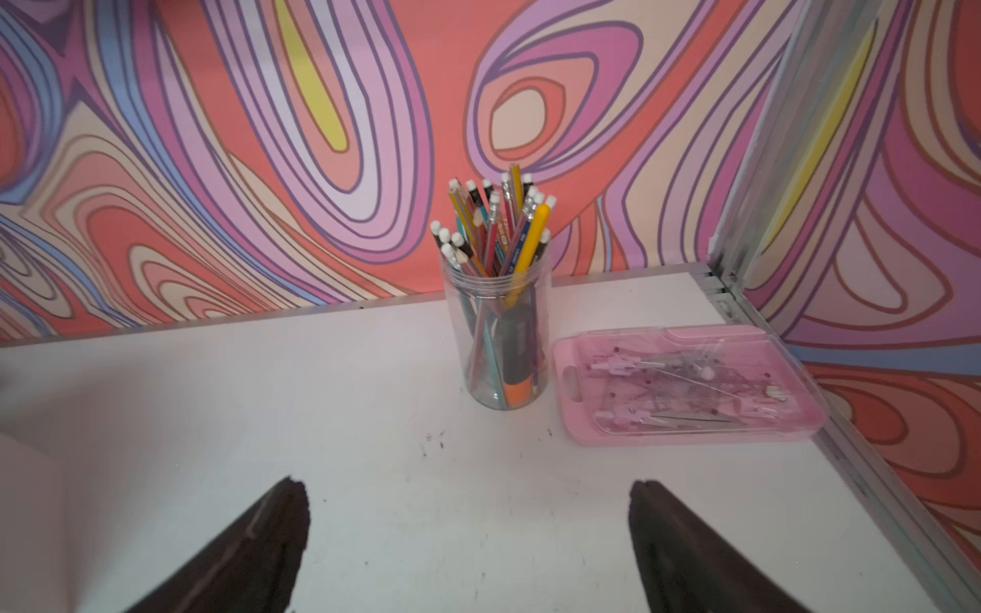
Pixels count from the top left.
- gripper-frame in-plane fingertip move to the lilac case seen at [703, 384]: right by 20.9 cm, then down by 11.4 cm
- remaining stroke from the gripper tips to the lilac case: 19.2 cm
